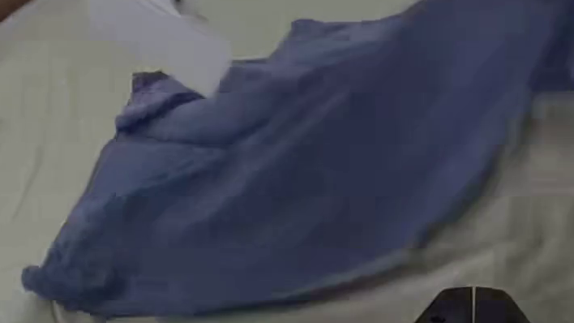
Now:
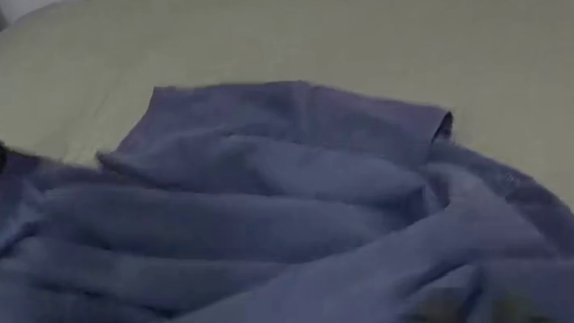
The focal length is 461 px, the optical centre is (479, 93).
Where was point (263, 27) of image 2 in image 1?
out of view
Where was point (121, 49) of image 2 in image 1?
out of view
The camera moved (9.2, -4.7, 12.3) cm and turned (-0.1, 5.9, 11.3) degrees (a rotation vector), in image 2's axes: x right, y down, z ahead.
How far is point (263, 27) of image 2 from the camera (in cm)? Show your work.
In image 1: out of view, so can't triangulate
Depth ≈ 58.1 cm
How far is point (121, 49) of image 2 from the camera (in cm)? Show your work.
In image 1: out of view, so can't triangulate
Depth ≈ 59.7 cm
